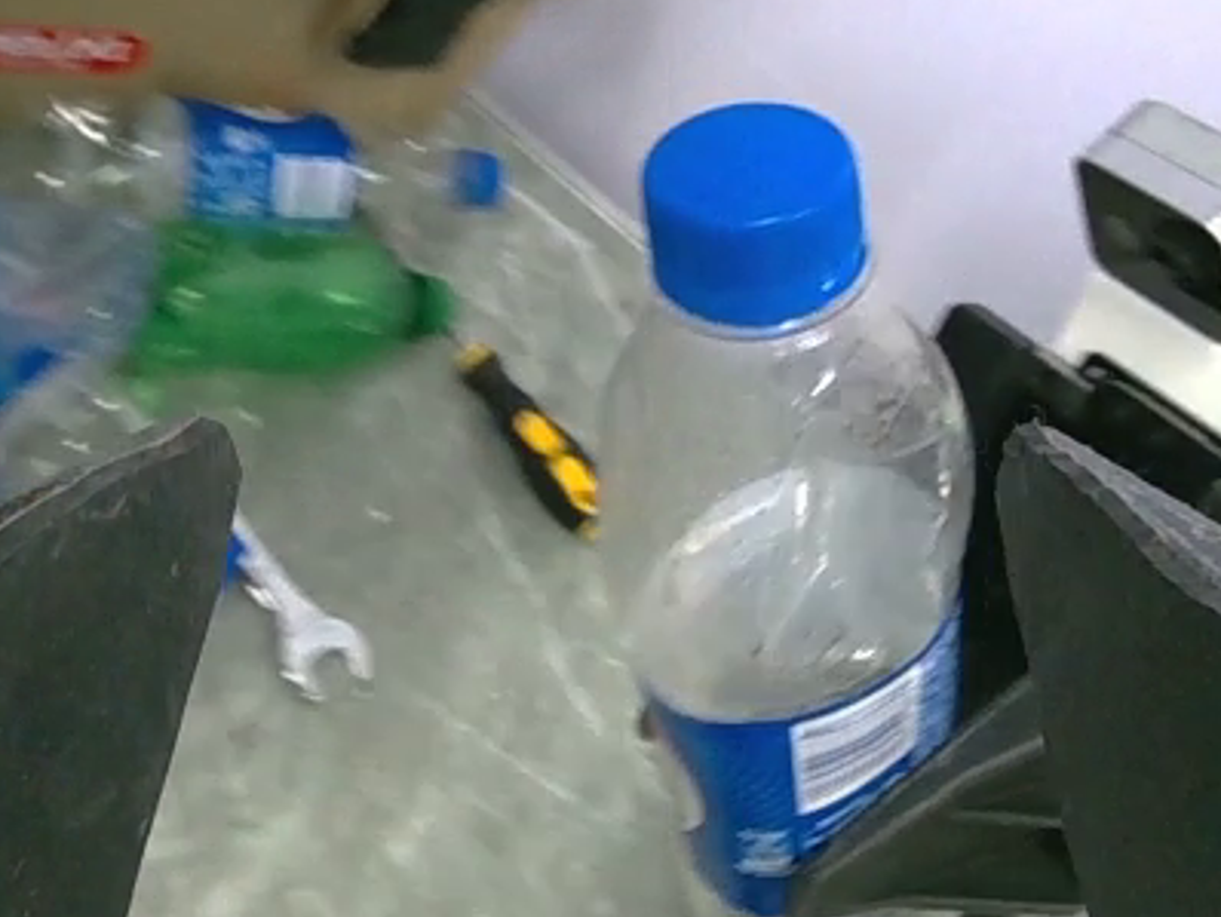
Prompt: Moving straight at a fixed speed, which of the green bottle at pixel (274,299) or the blue cap at pixel (753,219) would take the camera more seconds to touch? Answer in JSON.
Response: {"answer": "the green bottle"}

Prompt: With equal real widths, which would appear narrower in the image: the blue cap at pixel (753,219) or the green bottle at pixel (274,299)? Answer in JSON.
Response: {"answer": "the green bottle"}

Prompt: If the picture were reflected across its vertical centre line, is the green bottle at pixel (274,299) then to the left or right of the blue cap at pixel (753,219)? Answer in JSON.
Response: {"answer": "right"}

